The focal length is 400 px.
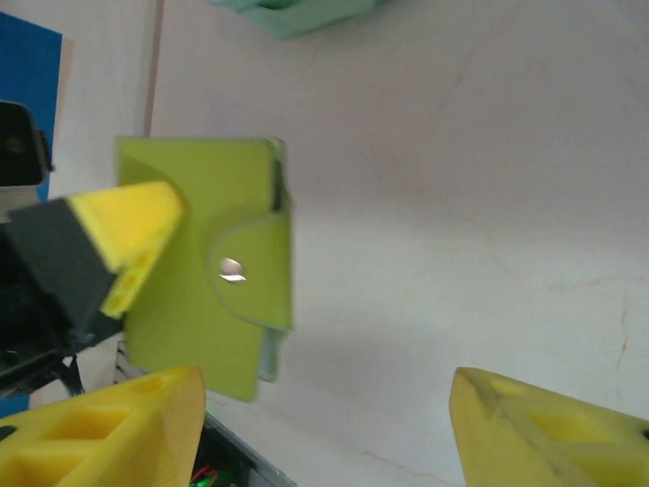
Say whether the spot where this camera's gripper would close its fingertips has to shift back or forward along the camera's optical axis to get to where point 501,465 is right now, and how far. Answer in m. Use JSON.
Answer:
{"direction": "back", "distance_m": 0.025}

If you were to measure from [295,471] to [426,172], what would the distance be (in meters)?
0.29

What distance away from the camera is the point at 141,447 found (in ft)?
0.21

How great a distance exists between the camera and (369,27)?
33.2 cm

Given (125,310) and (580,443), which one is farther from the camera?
(125,310)

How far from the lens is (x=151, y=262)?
0.557 ft

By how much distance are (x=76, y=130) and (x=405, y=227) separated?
1.941ft

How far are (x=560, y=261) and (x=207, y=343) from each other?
193mm

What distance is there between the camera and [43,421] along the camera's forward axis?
6.6 centimetres

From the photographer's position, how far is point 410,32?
0.991 ft

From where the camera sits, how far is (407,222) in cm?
29.6

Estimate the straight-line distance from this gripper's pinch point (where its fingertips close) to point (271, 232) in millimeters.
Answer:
73

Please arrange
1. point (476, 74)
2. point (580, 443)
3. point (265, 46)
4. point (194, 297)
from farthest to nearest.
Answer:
point (265, 46) > point (476, 74) > point (194, 297) > point (580, 443)

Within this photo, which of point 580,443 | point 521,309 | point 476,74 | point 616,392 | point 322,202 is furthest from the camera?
point 322,202

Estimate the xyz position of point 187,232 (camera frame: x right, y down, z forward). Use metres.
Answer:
(-0.057, -0.005, 0.168)

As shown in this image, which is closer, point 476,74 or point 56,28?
point 476,74

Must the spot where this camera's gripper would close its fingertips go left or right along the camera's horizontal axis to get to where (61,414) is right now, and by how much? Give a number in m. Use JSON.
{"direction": "left", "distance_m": 0.047}

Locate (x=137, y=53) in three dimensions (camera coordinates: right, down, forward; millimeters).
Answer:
(-323, -332, 689)

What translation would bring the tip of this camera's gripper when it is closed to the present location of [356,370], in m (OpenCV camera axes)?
(0.026, 0.069, 0.228)

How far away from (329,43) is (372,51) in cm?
5.8

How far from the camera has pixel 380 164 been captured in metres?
0.32

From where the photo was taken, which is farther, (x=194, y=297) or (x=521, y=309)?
(x=521, y=309)

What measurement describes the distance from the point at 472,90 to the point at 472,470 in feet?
0.81

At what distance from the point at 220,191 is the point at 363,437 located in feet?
0.80

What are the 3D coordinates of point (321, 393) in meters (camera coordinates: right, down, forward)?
(-0.001, 0.131, 0.347)

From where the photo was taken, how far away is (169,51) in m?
0.62

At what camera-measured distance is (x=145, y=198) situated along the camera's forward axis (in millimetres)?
161
